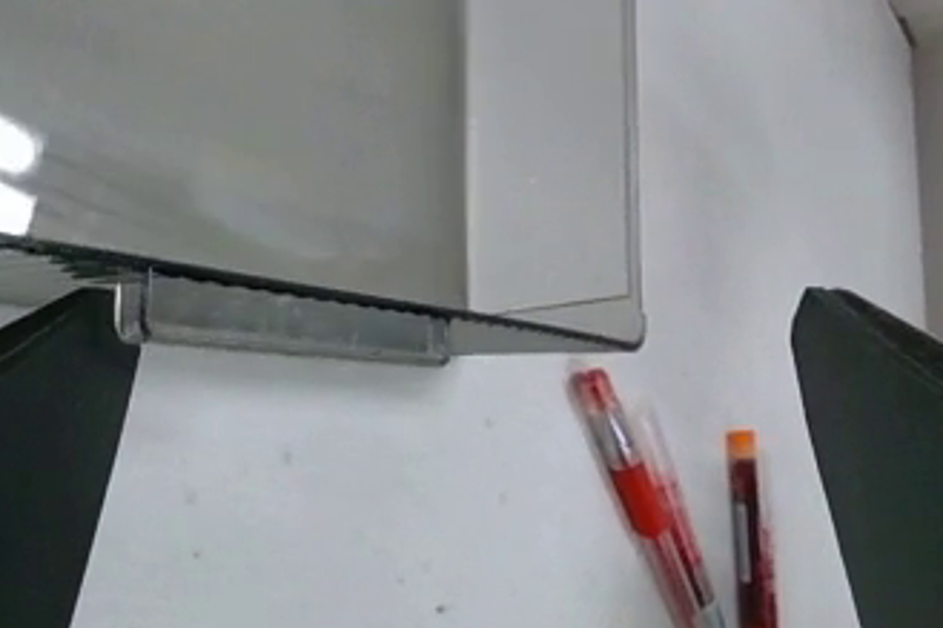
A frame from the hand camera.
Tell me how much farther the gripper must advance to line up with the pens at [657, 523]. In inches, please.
2.4 inches.
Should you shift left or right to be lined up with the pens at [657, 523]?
Right.
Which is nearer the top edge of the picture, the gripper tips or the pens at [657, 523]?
The gripper tips.
